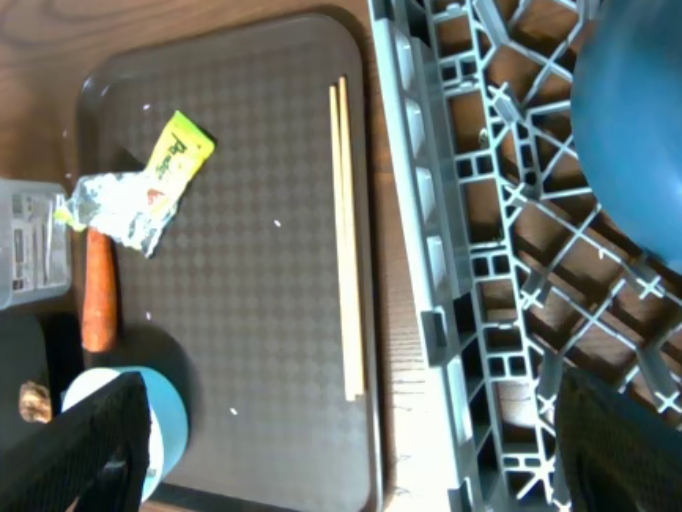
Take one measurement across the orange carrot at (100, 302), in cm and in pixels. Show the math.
Actual size: about 10.8 cm
Opposite edges: (97, 352), (105, 236)
Size in pixels = sqrt((105 - 97)^2 + (352 - 236)^2) = 116 px
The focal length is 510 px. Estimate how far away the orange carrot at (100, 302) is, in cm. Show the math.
Distance = focal length * actual size / size in pixels = 510 * 10.8 / 116 = 47.5 cm
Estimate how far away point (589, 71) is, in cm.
24.6
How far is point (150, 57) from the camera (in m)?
0.466
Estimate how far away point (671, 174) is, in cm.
21.5
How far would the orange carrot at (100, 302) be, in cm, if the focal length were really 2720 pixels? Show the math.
Distance = focal length * actual size / size in pixels = 2720 * 10.8 / 116 = 253.2 cm
